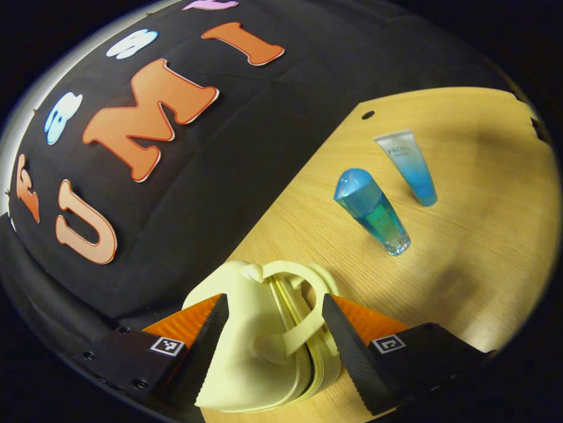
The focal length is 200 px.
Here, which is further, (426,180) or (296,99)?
(296,99)

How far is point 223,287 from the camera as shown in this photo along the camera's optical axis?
21.7 centimetres

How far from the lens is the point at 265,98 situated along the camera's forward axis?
1.536 feet

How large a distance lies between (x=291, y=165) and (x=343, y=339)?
0.559 metres

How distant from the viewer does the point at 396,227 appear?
0.571ft

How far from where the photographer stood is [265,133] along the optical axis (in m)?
0.517

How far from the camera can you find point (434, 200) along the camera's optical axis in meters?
0.193

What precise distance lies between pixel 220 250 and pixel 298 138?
0.477 meters

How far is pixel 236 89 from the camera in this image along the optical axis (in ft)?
1.414

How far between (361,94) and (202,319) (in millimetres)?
847

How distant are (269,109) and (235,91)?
0.401 feet

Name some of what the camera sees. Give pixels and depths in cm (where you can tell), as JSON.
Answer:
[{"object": "blue bottle", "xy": [373, 214], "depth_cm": 15.8}, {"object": "small cream suitcase", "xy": [249, 361]}, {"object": "black booth wall", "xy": [226, 163], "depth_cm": 50.3}, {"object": "white-and-blue tube", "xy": [409, 166]}, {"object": "wooden table", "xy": [478, 247]}]

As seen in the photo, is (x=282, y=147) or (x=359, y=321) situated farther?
(x=282, y=147)

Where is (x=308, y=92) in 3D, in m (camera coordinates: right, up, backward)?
(0.092, 0.438, -0.502)

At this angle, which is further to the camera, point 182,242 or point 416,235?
point 182,242

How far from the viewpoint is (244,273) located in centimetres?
22.6

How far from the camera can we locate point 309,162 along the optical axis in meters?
0.585

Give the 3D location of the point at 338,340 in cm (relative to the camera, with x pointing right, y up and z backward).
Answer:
(3.6, -9.0, -8.8)
